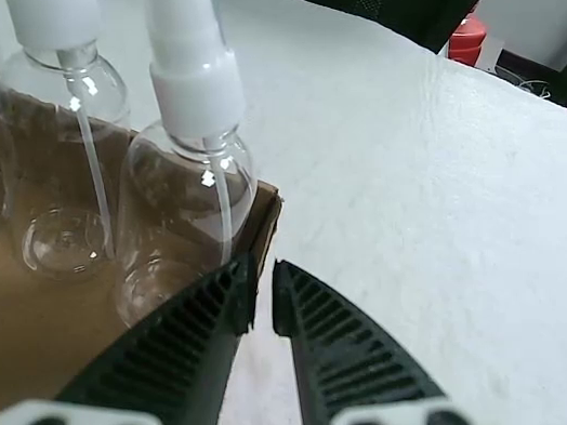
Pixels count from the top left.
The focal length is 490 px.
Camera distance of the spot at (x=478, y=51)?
~122.9 cm.
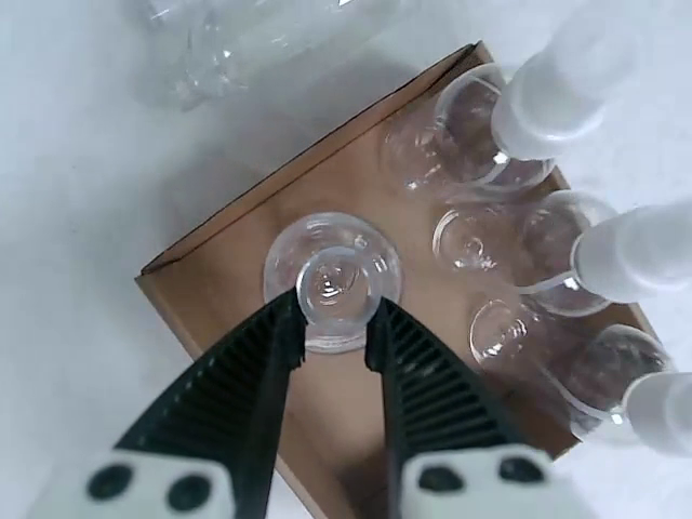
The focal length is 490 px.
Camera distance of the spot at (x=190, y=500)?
~7.1 cm.
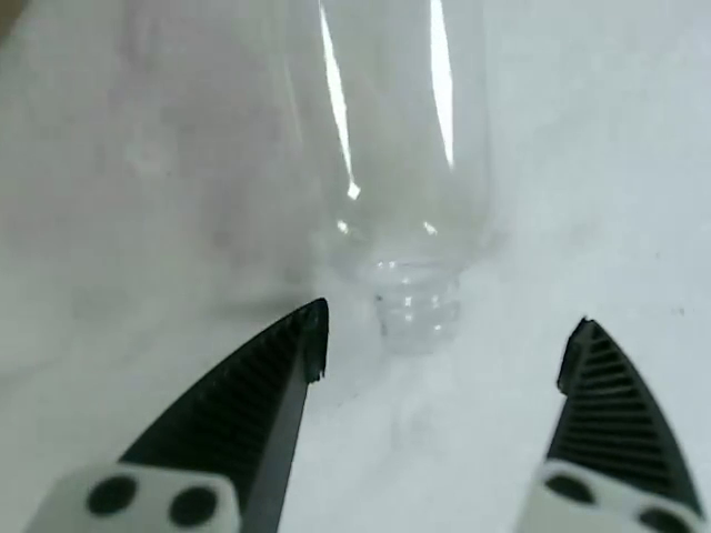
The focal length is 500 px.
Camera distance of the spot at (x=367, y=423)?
~14.1 cm.
